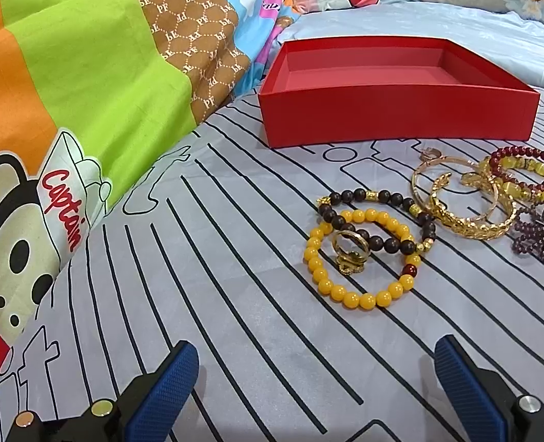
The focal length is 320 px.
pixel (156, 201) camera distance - 234 mm
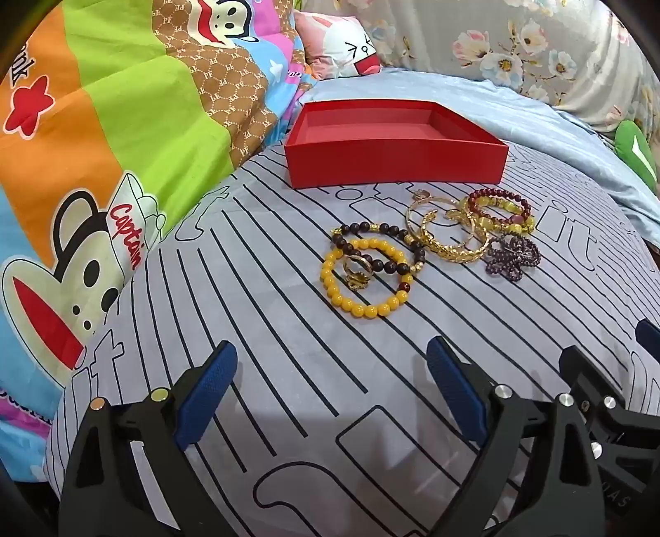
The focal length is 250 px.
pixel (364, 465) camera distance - 90 mm
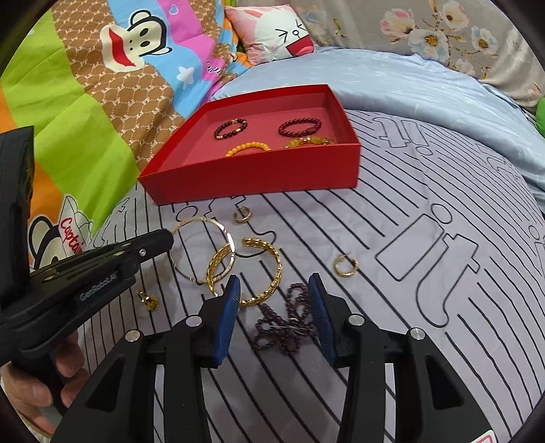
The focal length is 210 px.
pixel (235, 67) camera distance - 548 mm
